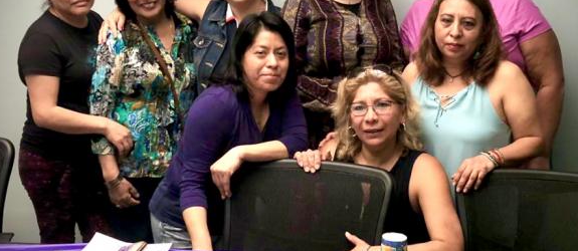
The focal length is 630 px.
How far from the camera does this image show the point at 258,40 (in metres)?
1.87

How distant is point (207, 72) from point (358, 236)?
0.85 metres

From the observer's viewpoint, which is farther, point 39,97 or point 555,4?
point 555,4

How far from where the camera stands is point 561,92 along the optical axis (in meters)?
2.28

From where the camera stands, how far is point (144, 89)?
7.15ft

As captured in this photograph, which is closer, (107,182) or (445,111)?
(445,111)

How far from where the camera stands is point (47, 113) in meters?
2.14

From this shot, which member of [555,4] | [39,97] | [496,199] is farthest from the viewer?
[555,4]

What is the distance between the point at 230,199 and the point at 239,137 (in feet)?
0.61

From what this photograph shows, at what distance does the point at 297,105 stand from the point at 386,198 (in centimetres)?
48

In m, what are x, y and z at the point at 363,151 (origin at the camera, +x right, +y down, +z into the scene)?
(0.22, 0.08, 1.89)

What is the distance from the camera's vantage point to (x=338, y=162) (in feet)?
5.73

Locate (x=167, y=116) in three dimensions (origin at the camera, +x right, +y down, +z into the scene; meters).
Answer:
(-0.43, -0.03, 2.23)

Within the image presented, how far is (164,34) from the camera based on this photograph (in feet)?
7.45

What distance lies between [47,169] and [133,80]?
47cm

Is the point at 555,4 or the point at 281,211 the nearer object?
the point at 281,211

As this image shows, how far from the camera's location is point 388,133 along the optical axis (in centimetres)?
181

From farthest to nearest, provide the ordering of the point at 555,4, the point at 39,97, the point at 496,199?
the point at 555,4, the point at 39,97, the point at 496,199

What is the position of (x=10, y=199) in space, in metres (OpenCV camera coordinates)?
(-1.37, 0.36, 3.16)

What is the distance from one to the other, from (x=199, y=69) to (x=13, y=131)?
1328mm

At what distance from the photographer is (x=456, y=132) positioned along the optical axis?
74.4 inches

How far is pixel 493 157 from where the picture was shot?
1.76m

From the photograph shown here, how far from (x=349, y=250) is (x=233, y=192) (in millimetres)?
367
